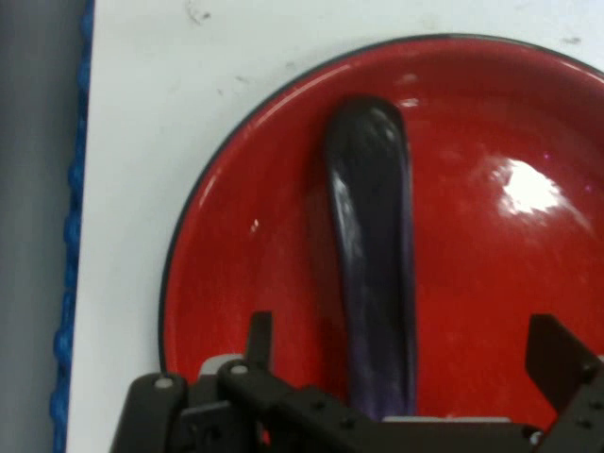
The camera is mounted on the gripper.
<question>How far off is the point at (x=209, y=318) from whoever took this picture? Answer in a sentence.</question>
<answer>The depth is 10.9 inches.</answer>
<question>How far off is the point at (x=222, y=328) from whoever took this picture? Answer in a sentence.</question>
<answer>The depth is 10.9 inches.</answer>
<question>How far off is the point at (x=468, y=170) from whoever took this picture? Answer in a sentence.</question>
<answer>The depth is 11.0 inches.</answer>
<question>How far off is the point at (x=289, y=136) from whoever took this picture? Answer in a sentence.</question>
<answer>The depth is 11.0 inches.</answer>
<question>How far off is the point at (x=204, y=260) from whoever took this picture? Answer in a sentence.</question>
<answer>The depth is 10.7 inches.</answer>
